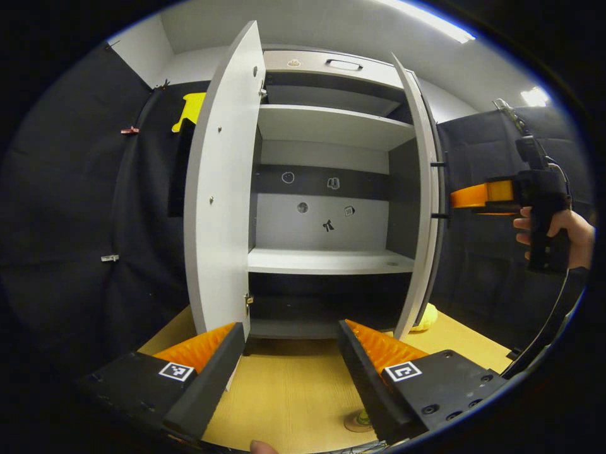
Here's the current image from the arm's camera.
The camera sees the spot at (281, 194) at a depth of seventy-one centimetres.
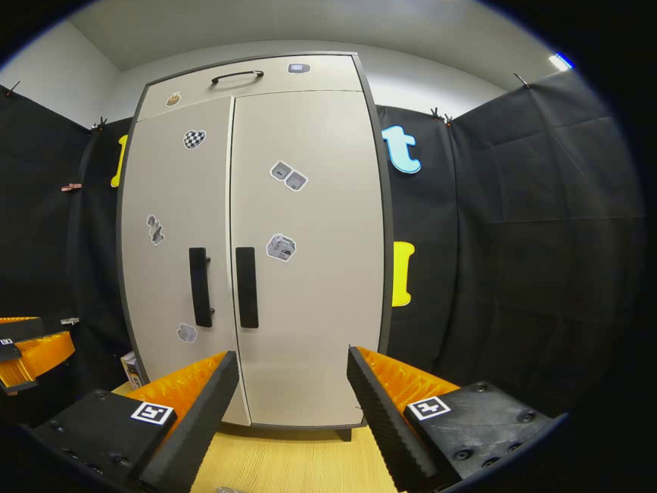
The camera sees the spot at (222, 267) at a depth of thirty-seven centimetres.
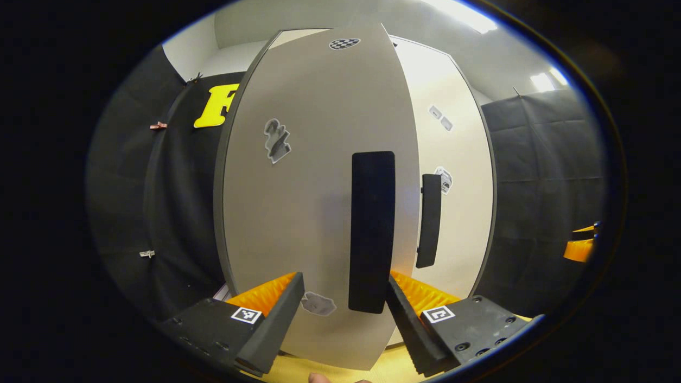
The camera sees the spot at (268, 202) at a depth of eighteen centimetres.
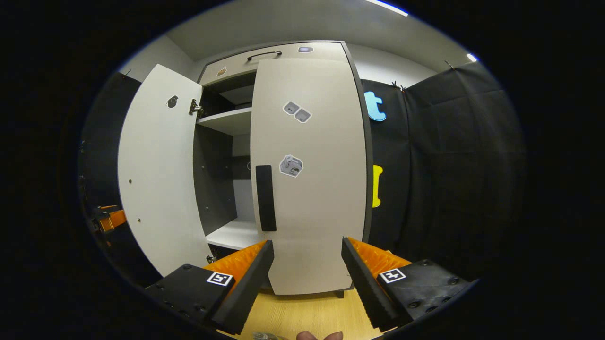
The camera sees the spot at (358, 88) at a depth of thirty-one centimetres.
